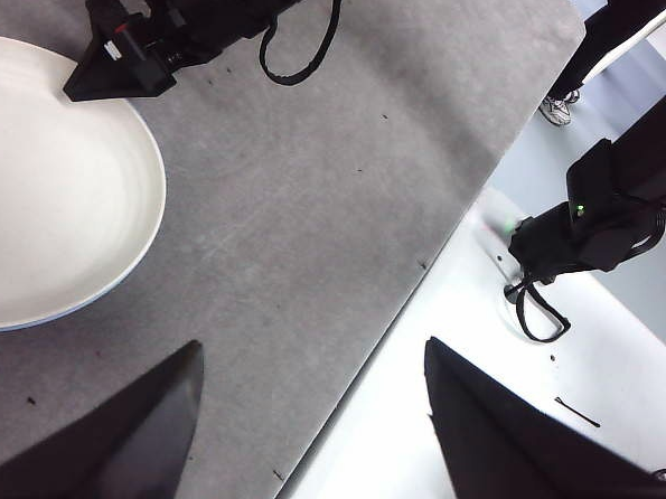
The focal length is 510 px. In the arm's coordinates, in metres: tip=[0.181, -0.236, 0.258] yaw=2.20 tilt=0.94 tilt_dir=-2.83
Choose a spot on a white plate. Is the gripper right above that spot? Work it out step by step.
White plate: at (40, 186)
Where the gripper would land: (167, 457)
Gap right in the image ~ -0.106 m
Gap up in the image ~ 0.159 m
Image right, in the arm's axes = (cos(yaw), sin(yaw)) = (cos(2.20), sin(2.20)) = (-0.589, 0.808)
Image up, in the arm's axes = (-sin(yaw), cos(yaw)) = (-0.808, -0.589)
Move = gap right * image right + gap up * image up = -0.106 * (-0.589, 0.808) + 0.159 * (-0.808, -0.589) = (-0.066, -0.179) m
Goal = tip + move = (0.181, -0.236) + (-0.066, -0.179) = (0.115, -0.415) m
Distance to move = sqrt((-0.066)**2 + (-0.179)**2) = 0.191 m
Lined up (within 0.02 m)? 0.191 >= 0.02, so no
